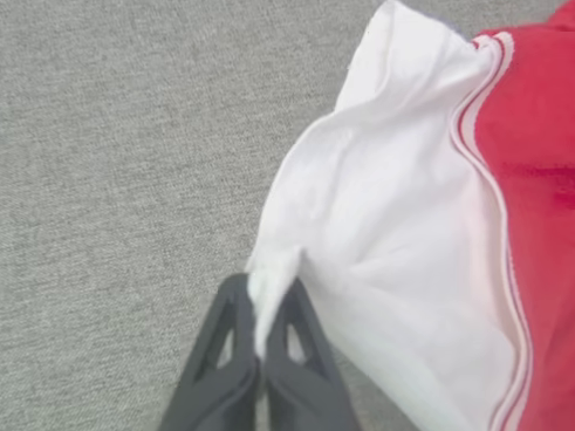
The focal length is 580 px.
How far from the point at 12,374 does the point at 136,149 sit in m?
0.09

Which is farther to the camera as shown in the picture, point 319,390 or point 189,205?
point 189,205

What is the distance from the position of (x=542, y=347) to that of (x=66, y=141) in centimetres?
17.6

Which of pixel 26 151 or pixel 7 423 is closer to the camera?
pixel 7 423

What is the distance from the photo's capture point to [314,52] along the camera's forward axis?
0.24 m

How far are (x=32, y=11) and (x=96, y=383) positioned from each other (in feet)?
0.51

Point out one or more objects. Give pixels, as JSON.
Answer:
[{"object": "white sleeve", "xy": [363, 231]}]

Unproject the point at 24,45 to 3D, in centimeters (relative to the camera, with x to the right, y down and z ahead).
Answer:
(-10.3, -6.7, 22.8)

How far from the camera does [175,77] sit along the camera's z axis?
22.7cm

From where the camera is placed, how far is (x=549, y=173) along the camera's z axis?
0.21 m

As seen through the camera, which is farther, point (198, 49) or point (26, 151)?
point (198, 49)

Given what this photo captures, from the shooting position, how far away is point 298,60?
237mm

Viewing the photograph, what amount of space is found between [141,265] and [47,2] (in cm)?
12.6

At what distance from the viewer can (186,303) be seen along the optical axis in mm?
187

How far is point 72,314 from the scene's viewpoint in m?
0.18

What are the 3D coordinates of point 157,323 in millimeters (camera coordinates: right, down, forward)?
(-42, 35, 184)

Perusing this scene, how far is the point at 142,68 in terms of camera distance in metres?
0.23

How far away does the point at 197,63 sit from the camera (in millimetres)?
231
